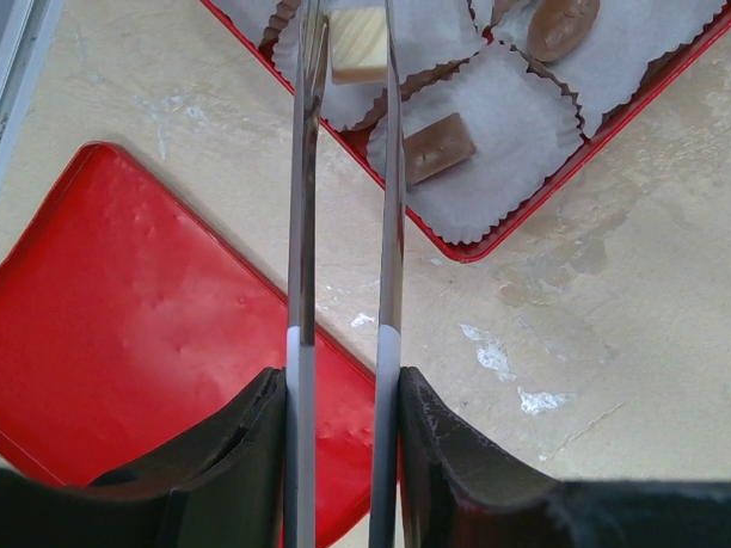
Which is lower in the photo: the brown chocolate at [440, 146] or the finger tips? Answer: the finger tips
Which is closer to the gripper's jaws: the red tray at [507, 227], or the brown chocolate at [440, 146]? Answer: red tray
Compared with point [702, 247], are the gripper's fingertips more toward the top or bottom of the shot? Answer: bottom
